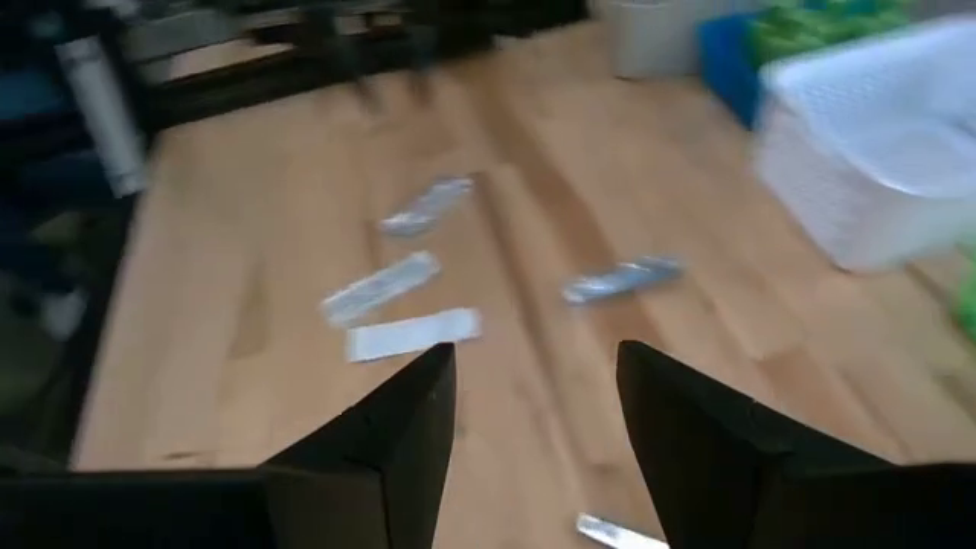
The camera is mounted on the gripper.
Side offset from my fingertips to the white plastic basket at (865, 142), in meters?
Best guess: 0.302 meters to the right.
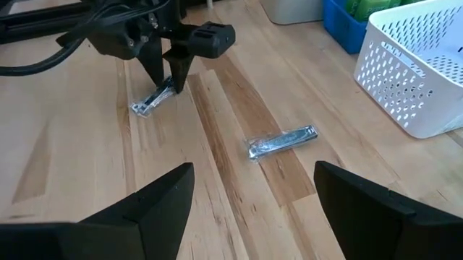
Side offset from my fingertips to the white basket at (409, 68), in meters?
Best guess: 0.170 meters to the right.
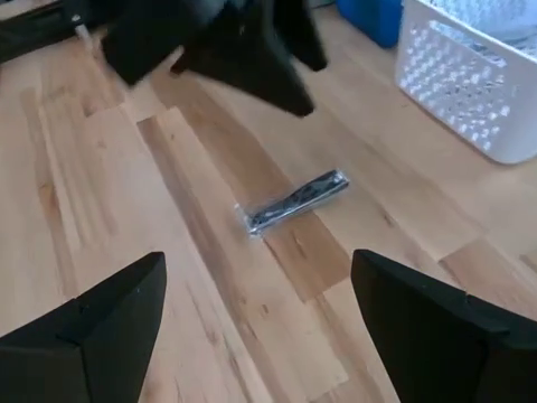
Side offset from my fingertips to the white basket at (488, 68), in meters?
Best guess: 0.157 meters to the right.
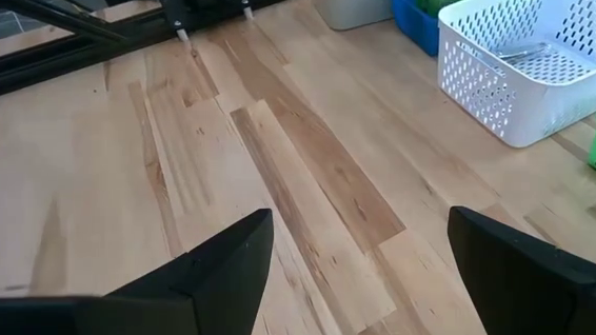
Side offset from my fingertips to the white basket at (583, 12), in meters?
Best guess: 0.274 meters to the right.
